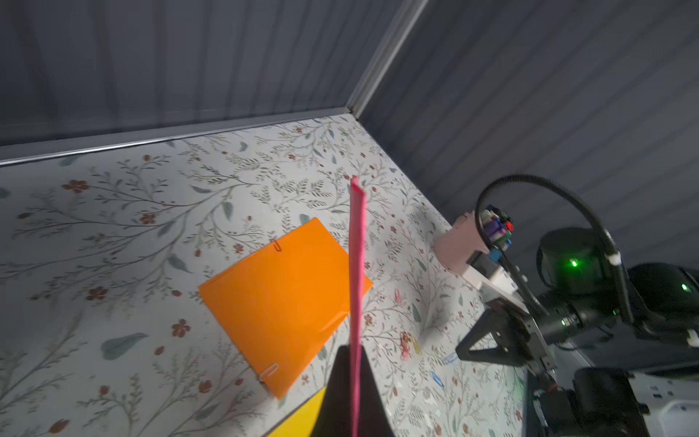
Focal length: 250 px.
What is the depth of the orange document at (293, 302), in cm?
32.8
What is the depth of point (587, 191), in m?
0.55
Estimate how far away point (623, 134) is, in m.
0.49
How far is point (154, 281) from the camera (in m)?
0.27
